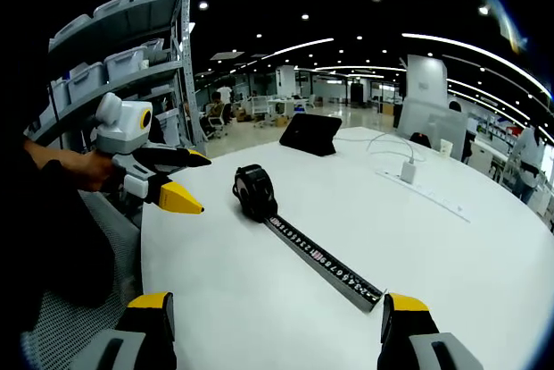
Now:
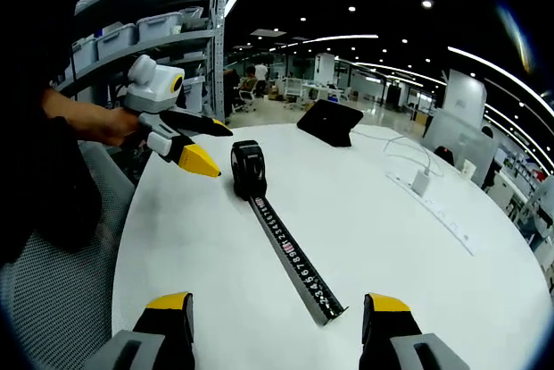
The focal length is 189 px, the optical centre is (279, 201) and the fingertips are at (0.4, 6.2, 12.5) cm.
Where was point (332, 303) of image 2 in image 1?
[371, 291]
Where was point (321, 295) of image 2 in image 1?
[360, 287]
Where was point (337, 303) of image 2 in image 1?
[376, 289]
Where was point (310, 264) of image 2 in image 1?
[341, 265]
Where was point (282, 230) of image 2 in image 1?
[306, 241]
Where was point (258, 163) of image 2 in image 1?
[267, 184]
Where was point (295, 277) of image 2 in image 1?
[333, 279]
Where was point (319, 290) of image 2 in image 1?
[357, 283]
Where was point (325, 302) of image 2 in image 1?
[365, 292]
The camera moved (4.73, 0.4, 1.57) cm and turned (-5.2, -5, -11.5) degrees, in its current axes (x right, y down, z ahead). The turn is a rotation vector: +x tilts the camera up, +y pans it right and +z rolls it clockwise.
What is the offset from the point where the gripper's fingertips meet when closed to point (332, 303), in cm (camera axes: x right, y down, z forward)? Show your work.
In image 1: (371, 291)
Lens distortion: too large to triangulate
Estimated depth ~ 16.8 cm
Right of the camera ~ 5.4 cm
Down from the camera ~ 10.4 cm
Offset = (right, down, depth) - fingertips = (5.4, 10.4, 16.8) - (0.4, 6.2, 12.5) = (5.0, 4.2, 4.3) cm
Would closing now pinch that exact spot? no
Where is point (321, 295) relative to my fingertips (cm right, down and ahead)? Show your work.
In image 1: (360, 287)
Lens distortion: too large to triangulate
Estimated depth ~ 17.7 cm
Right of the camera ~ 4.4 cm
Down from the camera ~ 9.8 cm
Offset = (right, down, depth) - fingertips = (4.4, 9.8, 17.7) - (0.4, 6.2, 12.5) = (4.0, 3.6, 5.2) cm
Would closing now pinch that exact spot? no
